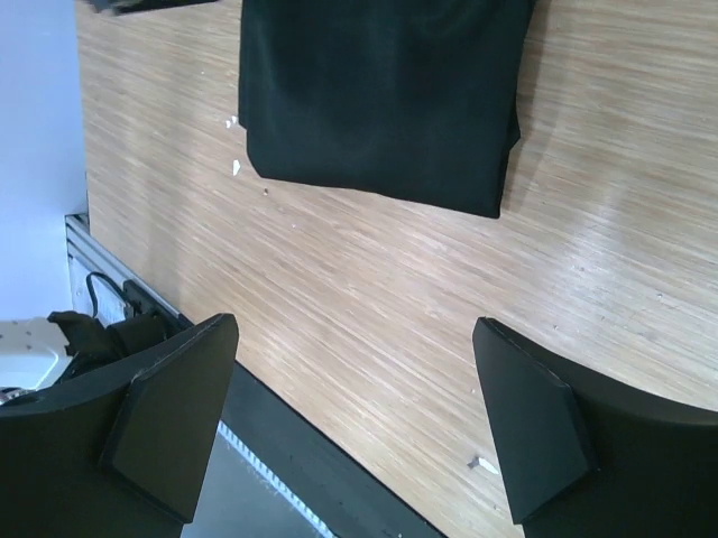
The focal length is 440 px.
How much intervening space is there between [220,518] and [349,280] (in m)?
0.49

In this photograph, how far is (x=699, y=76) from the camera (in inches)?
8.05

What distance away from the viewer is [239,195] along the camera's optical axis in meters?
0.44

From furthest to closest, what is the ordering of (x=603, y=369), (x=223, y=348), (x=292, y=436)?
(x=292, y=436), (x=603, y=369), (x=223, y=348)

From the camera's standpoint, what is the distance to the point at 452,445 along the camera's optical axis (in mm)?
346

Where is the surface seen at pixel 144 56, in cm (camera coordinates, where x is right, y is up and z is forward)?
(-24.1, 23.6, 48.4)

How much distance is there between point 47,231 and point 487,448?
0.76 meters

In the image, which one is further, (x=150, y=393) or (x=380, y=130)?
(x=380, y=130)

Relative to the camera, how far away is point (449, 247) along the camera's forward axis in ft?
1.00

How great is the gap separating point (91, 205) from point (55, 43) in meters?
0.23

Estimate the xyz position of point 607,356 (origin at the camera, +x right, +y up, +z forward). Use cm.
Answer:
(14.7, -5.2, 25.9)

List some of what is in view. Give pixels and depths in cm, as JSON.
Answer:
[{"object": "black t-shirt", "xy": [381, 95], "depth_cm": 29.9}]

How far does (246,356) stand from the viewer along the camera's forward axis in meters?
0.50

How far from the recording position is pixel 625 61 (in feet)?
0.72

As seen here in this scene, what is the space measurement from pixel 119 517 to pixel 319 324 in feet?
1.07

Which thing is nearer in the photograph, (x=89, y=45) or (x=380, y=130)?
(x=380, y=130)

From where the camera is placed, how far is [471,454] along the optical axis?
33.7cm

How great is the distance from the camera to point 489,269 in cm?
29.2
